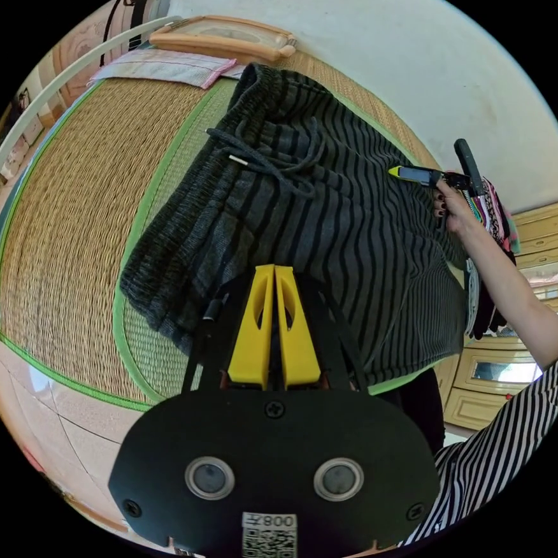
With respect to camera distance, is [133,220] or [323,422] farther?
[133,220]

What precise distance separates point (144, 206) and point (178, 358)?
0.517 ft

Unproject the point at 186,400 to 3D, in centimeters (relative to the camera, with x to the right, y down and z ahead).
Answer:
(-3.1, 4.1, 4.7)

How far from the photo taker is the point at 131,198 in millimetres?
138

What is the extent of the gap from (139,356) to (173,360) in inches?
1.37

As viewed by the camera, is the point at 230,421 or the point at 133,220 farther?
the point at 133,220

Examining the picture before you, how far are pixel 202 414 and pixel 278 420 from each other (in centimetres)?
2.4

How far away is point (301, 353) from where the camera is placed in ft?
0.236

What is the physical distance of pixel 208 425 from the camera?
4.2 centimetres

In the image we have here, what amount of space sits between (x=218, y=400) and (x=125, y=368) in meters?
0.156

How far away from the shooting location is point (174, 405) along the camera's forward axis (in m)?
0.045

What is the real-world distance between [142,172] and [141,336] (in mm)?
175

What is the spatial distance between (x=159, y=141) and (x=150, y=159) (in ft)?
0.106

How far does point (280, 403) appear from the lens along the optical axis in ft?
0.162

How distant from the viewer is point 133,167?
0.137 m

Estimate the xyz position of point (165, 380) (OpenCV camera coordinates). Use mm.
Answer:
(-109, 99, 135)

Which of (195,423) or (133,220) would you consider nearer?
(195,423)

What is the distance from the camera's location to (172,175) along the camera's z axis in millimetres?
156

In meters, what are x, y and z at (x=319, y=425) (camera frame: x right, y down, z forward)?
(0.013, 0.045, 0.043)

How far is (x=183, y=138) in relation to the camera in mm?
162

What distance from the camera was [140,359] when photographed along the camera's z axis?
12.9 cm
